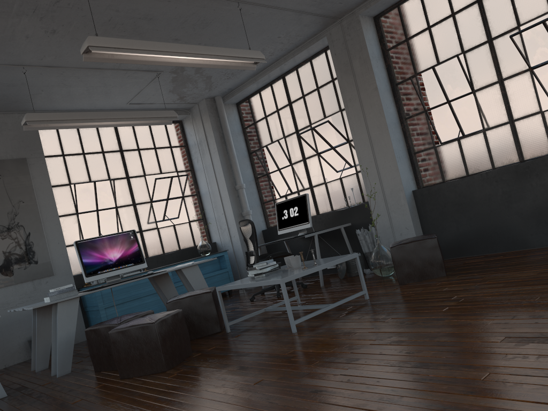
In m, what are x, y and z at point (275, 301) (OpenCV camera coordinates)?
(0.02, 1.01, 5.80)

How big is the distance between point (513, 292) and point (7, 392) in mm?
4368

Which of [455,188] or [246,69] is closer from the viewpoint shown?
[246,69]

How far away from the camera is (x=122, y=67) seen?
590 centimetres

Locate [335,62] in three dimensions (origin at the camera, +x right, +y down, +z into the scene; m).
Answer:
(0.81, -2.05, 6.24)

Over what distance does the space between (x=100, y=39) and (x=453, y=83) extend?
12.4 ft

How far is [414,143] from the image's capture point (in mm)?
5947

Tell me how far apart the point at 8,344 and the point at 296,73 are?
5419mm

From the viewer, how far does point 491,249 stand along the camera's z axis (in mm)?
5291

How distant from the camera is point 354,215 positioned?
6656 mm

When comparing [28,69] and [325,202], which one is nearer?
[28,69]

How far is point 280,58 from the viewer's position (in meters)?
6.92

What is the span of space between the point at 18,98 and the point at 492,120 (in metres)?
5.72

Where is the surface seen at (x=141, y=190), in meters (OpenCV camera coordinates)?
(-2.18, -0.46, 7.82)

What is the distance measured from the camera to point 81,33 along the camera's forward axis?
483 centimetres

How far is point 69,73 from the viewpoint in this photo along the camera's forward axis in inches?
224

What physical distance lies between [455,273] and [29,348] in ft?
17.2

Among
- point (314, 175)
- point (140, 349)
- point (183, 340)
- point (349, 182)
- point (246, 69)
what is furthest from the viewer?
point (314, 175)

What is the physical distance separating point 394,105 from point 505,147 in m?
1.46

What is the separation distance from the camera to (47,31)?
4.64 metres

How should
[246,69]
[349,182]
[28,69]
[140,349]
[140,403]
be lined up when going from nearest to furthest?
1. [140,403]
2. [140,349]
3. [246,69]
4. [28,69]
5. [349,182]

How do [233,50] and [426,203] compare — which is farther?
[426,203]

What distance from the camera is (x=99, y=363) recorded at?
13.7 feet
